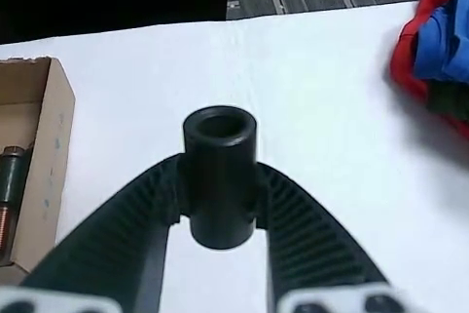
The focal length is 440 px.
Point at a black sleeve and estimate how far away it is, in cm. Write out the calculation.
Position in the image: (218, 176)
Edges: (182, 179), (257, 175)
Size in the image = sqrt((257 - 182)^2 + (179 - 175)^2) = 75 px
Actual size ≈ 2.2 cm
Distance = focal length * actual size / size in the image = 440 * 2.2 / 75 = 12.9 cm
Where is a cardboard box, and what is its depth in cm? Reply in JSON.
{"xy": [52, 126], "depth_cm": 31.0}
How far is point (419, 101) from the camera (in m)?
0.36
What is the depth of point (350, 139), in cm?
33.5
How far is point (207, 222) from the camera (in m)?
0.13
